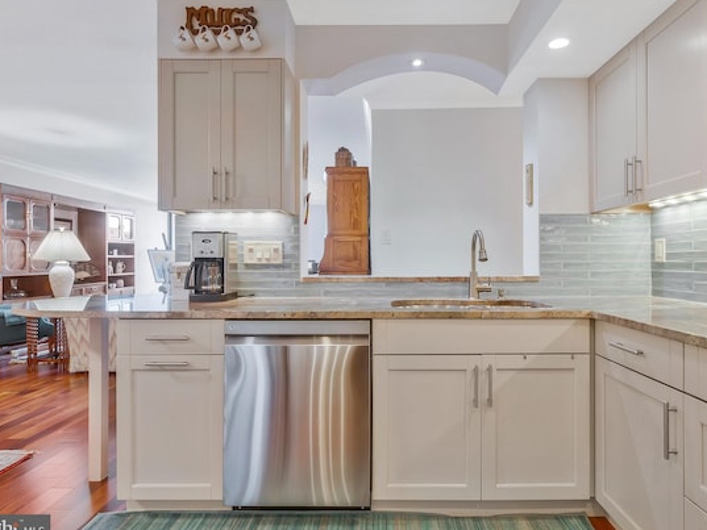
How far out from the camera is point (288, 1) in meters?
2.29

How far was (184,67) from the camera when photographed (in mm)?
2292

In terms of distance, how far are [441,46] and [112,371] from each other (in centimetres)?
377

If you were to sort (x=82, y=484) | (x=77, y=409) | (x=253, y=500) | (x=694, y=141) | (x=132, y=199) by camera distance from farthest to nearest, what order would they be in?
(x=132, y=199) → (x=77, y=409) → (x=82, y=484) → (x=253, y=500) → (x=694, y=141)

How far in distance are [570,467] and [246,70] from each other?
2.30 m

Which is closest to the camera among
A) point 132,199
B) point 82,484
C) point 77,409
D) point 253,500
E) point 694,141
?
point 694,141

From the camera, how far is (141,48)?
9.47 feet

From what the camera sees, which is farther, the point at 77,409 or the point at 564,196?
the point at 77,409

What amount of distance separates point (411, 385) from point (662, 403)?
882 millimetres

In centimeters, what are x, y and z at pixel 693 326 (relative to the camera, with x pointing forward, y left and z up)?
(136, -104, -19)

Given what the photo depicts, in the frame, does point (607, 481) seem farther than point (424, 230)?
No

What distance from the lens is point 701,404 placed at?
123 cm

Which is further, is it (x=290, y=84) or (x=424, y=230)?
(x=424, y=230)

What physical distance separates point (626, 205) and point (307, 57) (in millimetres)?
1780

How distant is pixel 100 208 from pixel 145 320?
21.3 feet

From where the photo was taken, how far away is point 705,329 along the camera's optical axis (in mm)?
1305

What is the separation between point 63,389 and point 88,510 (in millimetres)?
2273

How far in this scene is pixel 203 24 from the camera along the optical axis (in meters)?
2.27

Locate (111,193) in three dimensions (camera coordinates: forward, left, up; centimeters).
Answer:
(870, 439, 129)

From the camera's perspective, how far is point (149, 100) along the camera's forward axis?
3.91m

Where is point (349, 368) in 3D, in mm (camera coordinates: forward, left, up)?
(1884, 13, -423)

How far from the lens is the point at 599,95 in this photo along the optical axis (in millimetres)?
2314

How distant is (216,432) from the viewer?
76.5 inches
